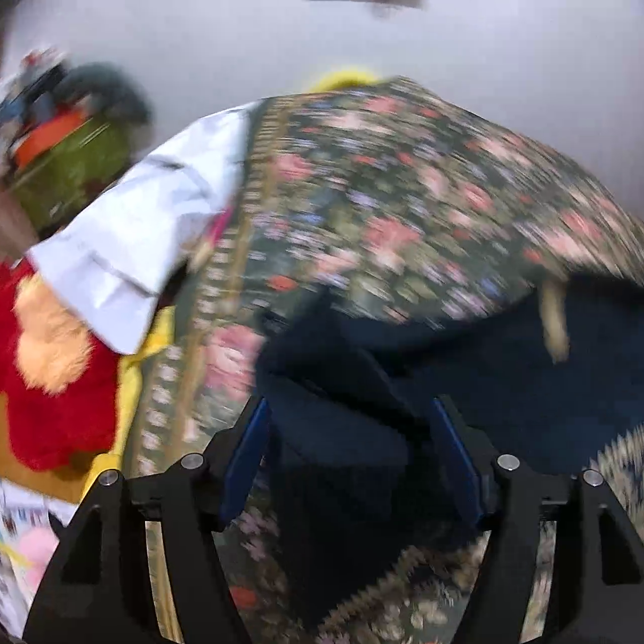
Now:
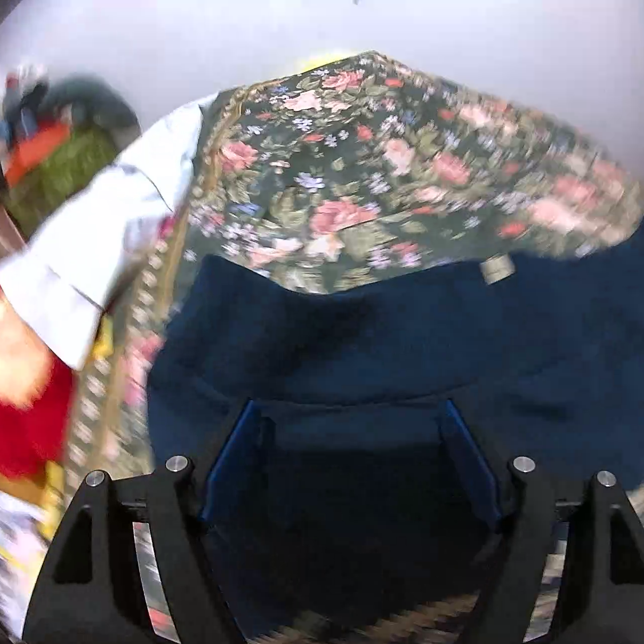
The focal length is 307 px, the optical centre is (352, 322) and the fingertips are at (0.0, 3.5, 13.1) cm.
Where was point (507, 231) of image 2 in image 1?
[530, 259]
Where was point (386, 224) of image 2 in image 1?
[432, 244]
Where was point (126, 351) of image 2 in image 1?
[203, 339]
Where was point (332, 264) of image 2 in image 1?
[399, 277]
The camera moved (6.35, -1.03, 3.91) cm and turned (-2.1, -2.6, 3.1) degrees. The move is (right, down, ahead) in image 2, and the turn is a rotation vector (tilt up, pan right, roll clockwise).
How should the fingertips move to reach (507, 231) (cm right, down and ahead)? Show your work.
In image 1: (530, 259)
Lens distortion: too large to triangulate
Depth by eye ≈ 21.9 cm
Right of the camera ≈ 12.6 cm
Down from the camera ≈ -7.3 cm
Offset = (right, down, depth) - fingertips = (12.6, -7.3, 21.9) - (0.0, 3.5, 13.1) = (12.6, -10.8, 8.8) cm
Would closing now pinch that exact spot? no
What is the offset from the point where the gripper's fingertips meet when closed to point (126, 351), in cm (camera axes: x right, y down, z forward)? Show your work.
In image 1: (203, 339)
Lens distortion: too large to triangulate
Depth by eye ≈ 18.2 cm
Right of the camera ≈ -16.8 cm
Down from the camera ≈ 2.2 cm
Offset = (right, down, depth) - fingertips = (-16.8, 2.2, 18.2) - (0.0, 3.5, 13.1) = (-16.8, -1.3, 5.1) cm
Would closing now pinch that exact spot? no
